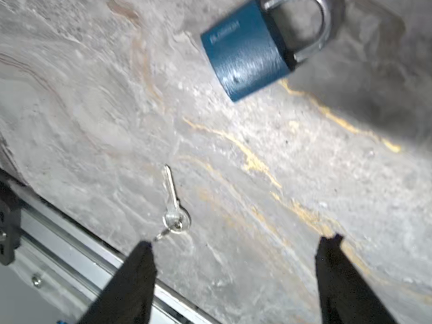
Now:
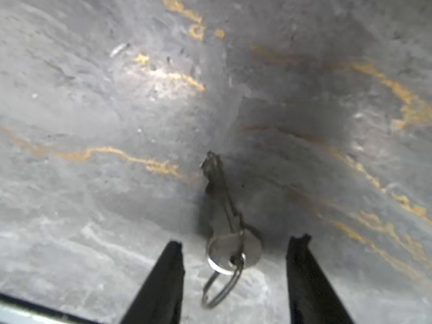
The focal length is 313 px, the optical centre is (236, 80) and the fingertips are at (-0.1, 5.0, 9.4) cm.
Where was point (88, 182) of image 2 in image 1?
[117, 170]
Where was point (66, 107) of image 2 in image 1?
[111, 132]
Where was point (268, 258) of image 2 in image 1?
[193, 228]
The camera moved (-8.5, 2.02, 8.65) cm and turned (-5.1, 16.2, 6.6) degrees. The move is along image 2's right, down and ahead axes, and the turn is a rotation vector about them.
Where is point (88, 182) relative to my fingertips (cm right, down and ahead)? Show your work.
Match in image 1: (117, 170)
Lens distortion: small
With the camera's turn undone = (117, 170) rotated by (5.1, -16.2, -6.6) degrees = (17, 173)
Parallax in x = 17 - 88 = -71 px
Pixels from centre = 17 - 236 = -219 px
Depth = (focal length × move right - pixels from centre × move ahead) / parallax = (313 × (-8.5) - (-219) × 8.65) / (-71) = (-2660.5 - (-1894.35)) / (-71) = -766.15 / (-71) = 10.8 cm
Right of the camera ≈ -5.1 cm
Down from the camera ≈ 3.3 cm
From the fingertips = (right, down, depth) - fingertips = (-5.1, 3.3, 10.8) - (-0.1, 5.0, 9.4) = (-5.0, -1.7, 1.4) cm
Between the fingers? no
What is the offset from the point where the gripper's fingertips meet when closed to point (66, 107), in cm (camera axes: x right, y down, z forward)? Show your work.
Match in image 1: (111, 132)
Lens distortion: small
With the camera's turn undone = (111, 132) rotated by (5.1, -16.2, -6.6) degrees = (2, 132)
Parallax in x = 2 - 66 = -64 px
Pixels from centre = 2 - 236 = -234 px
Depth = (focal length × move right - pixels from centre × move ahead) / parallax = (313 × (-8.5) - (-234) × 8.65) / (-64) = (-2660.5 - (-2024.1)) / (-64) = -636.4 / (-64) = 9.9 cm
Right of the camera = (x - centre x) × depth / focal length = (66 - 236) × 9.9 / 313 = -5.4 cm
Down from the camera = (y - centre y) × depth / focal length = (107 - 80) × 9.9 / 313 = 0.9 cm
From the fingertips = (right, down, depth) - fingertips = (-5.4, 0.9, 9.9) - (-0.1, 5.0, 9.4) = (-5.3, -4.1, 0.5) cm
Between the fingers? no
